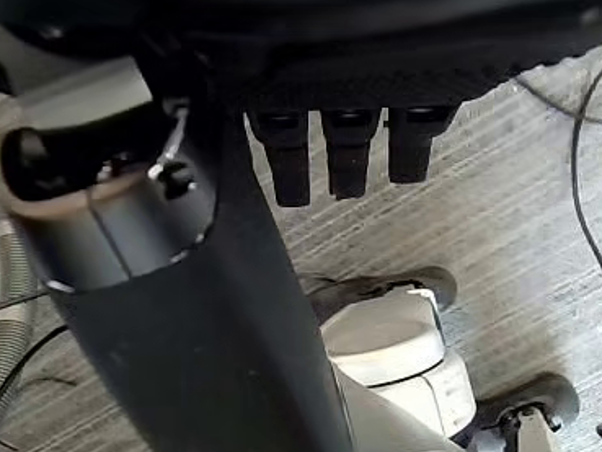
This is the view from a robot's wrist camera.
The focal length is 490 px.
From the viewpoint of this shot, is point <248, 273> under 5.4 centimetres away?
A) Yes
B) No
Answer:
B) No
